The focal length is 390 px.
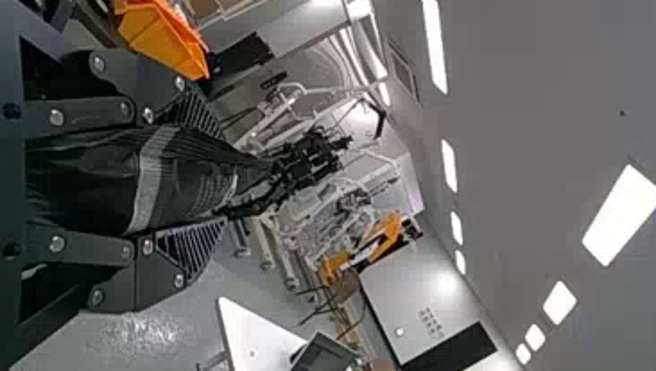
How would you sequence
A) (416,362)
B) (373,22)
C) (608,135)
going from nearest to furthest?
(608,135) < (373,22) < (416,362)

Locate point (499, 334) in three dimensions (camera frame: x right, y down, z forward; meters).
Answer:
(3.419, 2.972, 7.590)

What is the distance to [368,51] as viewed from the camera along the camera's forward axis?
233.38 inches

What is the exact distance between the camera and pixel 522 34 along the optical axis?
8.837 ft

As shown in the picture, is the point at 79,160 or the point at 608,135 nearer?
the point at 79,160

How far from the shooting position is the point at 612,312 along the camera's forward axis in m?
3.536

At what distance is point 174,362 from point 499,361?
23.958 ft

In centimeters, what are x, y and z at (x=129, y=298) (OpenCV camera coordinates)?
(-6.5, 3.7, 13.3)

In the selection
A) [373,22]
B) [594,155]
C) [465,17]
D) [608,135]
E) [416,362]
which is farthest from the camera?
[416,362]

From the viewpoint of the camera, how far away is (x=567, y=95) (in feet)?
8.433

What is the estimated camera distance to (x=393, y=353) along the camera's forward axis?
24.975ft

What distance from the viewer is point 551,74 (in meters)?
2.606

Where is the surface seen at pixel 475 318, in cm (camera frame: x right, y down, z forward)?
(298.6, 267.7, 770.4)

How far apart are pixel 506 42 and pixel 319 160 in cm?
203.0

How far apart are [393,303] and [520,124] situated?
5.347 metres

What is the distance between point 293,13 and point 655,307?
4666 mm

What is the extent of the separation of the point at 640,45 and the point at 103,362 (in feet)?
9.347

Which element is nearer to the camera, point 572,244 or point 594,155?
point 594,155

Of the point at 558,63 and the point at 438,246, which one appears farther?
the point at 438,246

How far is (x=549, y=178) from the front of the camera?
3.373 metres

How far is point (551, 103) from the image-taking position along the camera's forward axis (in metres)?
2.773

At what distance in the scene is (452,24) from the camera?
11.841 feet

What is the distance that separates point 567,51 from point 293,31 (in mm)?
3301
